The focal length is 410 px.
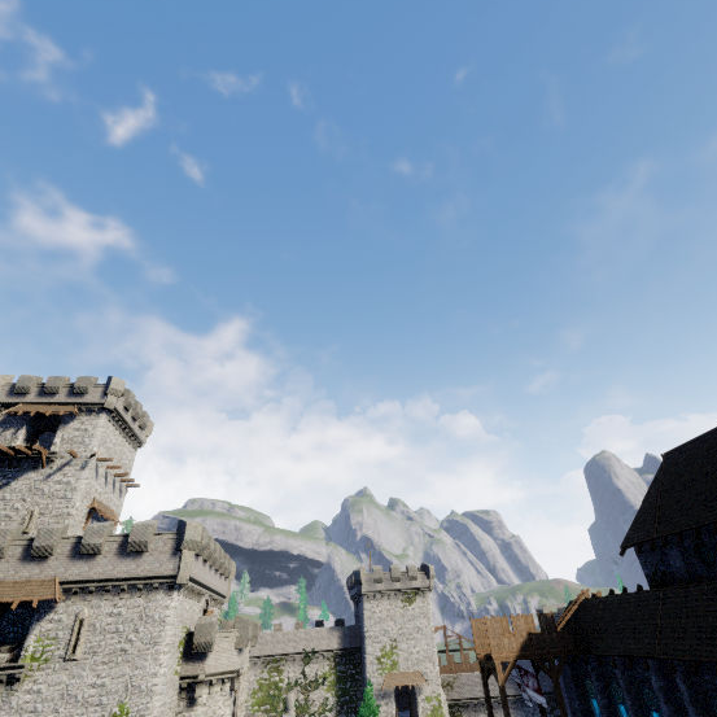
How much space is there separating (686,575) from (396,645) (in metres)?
43.1

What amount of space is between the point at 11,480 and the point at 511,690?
62544 mm

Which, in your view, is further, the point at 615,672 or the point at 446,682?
the point at 446,682

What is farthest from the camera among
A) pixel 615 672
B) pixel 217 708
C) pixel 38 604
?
pixel 217 708

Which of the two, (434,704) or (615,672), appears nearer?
(615,672)

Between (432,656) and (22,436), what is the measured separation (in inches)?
2154

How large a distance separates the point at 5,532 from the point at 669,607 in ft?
139

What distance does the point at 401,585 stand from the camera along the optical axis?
195 ft

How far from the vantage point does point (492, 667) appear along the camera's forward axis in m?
28.0

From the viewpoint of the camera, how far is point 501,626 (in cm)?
2853

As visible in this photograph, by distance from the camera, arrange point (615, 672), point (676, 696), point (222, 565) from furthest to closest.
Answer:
point (222, 565), point (615, 672), point (676, 696)

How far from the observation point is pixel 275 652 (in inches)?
2212

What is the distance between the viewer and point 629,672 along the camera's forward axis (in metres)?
24.9

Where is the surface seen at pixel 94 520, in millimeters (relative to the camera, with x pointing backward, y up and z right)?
(-39714, -15042, -24450)

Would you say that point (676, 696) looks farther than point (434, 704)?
No

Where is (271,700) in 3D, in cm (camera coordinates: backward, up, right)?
(-5387, -4362, -1091)

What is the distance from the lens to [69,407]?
1599 inches

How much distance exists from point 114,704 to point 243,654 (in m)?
10.2

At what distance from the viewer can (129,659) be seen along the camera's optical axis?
27.1 meters

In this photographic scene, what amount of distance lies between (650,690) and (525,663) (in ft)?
24.3

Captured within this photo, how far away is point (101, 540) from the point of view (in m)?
29.8

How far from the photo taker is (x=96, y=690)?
85.8ft

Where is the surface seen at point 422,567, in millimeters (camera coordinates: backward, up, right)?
(-63310, -31814, 9873)
